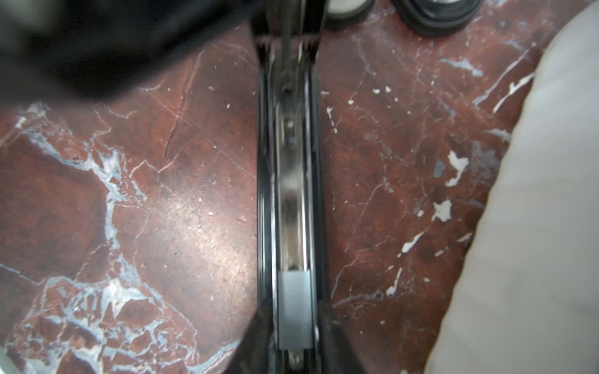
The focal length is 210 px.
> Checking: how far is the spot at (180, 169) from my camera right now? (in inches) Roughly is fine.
5 inches.
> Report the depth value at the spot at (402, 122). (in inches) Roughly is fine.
4 inches.
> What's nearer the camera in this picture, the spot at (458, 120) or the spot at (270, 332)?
The spot at (270, 332).
